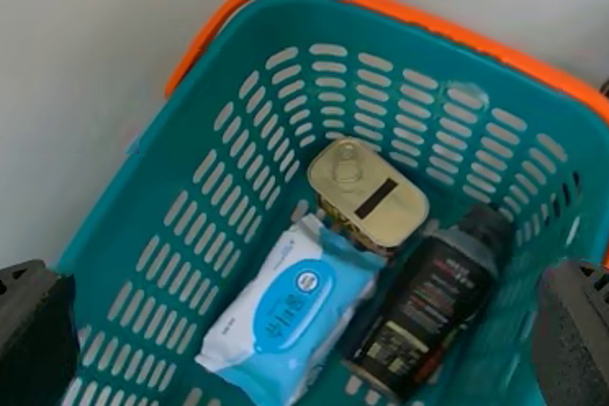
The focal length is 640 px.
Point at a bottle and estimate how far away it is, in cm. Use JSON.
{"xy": [444, 282], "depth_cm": 47.2}
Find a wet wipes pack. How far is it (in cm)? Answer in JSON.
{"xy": [270, 342], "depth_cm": 47.7}
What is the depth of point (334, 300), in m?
0.49
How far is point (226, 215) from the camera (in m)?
0.48
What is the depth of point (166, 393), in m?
0.50
